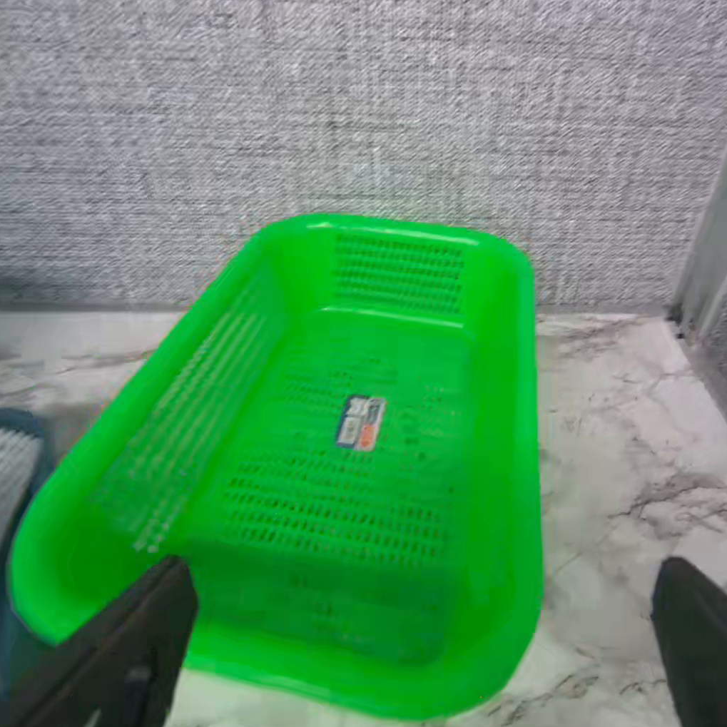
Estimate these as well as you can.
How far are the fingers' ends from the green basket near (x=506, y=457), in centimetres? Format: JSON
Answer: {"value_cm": 21.2}
